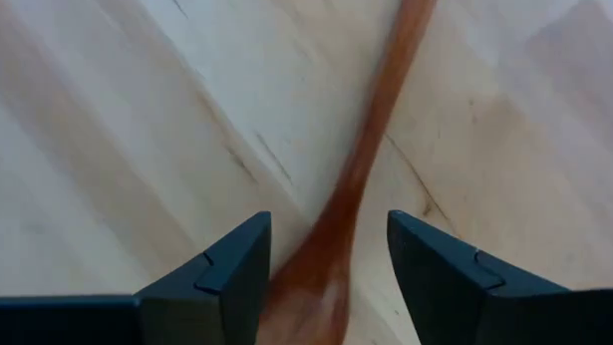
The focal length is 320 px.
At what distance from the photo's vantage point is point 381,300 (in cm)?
13.4

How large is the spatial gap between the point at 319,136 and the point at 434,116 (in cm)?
4.5

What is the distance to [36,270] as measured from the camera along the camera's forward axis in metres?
0.145

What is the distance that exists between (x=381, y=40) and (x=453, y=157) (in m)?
0.053

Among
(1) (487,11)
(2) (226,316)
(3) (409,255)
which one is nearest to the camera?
(2) (226,316)

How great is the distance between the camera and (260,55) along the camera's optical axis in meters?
0.130

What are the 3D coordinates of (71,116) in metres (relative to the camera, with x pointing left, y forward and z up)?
(0.101, 0.139, 0.024)

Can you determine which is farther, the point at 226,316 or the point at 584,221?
the point at 584,221

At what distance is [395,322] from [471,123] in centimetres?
8.6

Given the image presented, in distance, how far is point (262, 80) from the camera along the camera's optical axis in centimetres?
13.1

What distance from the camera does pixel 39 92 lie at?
0.456ft

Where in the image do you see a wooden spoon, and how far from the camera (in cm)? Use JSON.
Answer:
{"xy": [372, 155], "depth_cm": 12.9}

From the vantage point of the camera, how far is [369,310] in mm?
134

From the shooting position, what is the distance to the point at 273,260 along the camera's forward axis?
136 mm

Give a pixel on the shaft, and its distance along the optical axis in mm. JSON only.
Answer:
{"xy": [332, 244], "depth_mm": 133}

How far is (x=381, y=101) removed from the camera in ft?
0.419

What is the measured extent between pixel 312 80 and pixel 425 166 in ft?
0.184

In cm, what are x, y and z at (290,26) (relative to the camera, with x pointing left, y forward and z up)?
(0.6, 12.9, 5.8)

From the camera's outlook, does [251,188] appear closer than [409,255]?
No
